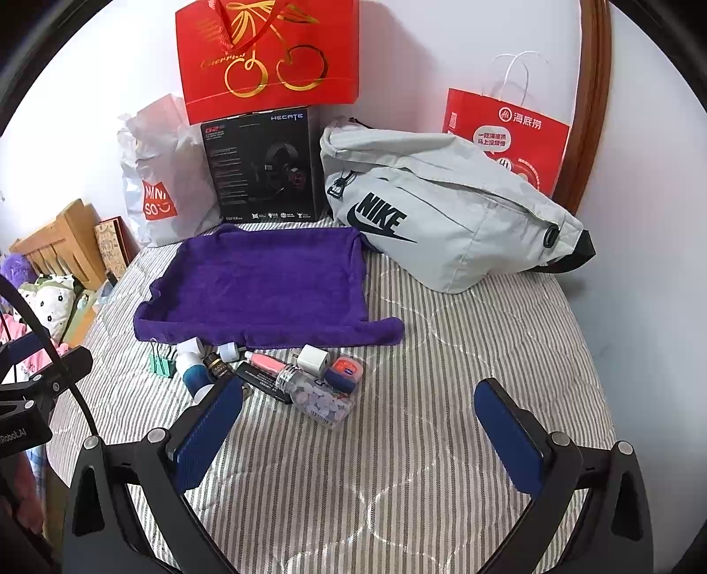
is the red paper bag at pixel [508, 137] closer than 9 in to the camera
No
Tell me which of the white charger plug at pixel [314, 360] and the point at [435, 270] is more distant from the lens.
The point at [435, 270]
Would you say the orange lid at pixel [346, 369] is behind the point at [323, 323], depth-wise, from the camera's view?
No
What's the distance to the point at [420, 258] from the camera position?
366 mm
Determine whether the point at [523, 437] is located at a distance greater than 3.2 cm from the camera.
Yes
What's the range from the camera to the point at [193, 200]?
432 mm
